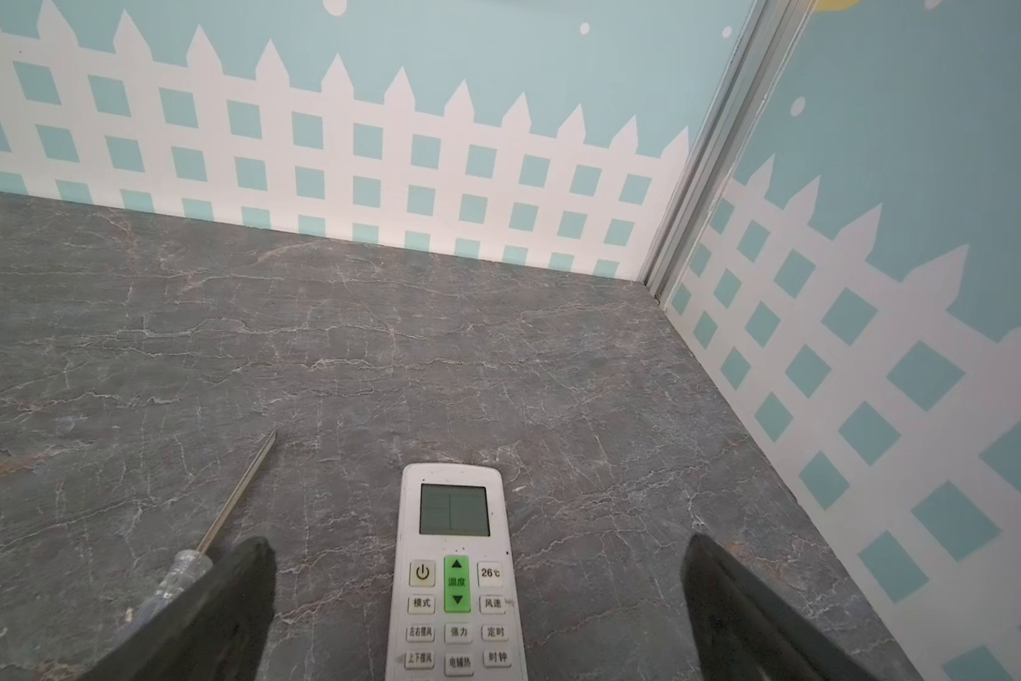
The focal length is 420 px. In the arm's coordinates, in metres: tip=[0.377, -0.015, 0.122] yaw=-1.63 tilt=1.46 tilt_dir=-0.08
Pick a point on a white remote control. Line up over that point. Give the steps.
White remote control: pixel (457, 650)
Going straight down, the gripper lands: below the image
Gap right in the image ≈ 0.011 m
Gap up in the image ≈ 0.024 m
Image right, in the arm's axes = (cos(yaw), sin(yaw)) = (cos(-1.63), sin(-1.63)) = (-0.059, -0.998)
Image up, in the arm's axes = (-sin(yaw), cos(yaw)) = (0.998, -0.059)
Move = gap right × image right + gap up × image up = 0.011 × (-0.059, -0.998) + 0.024 × (0.998, -0.059) = (0.023, -0.012) m
Target = tip + move = (0.377, -0.015) + (0.023, -0.012) = (0.400, -0.027) m
Length of the move = √(0.023² + (-0.012)²) = 0.026 m
Lined up already (within 0.02 m)? 0.026 ≥ 0.02, so no
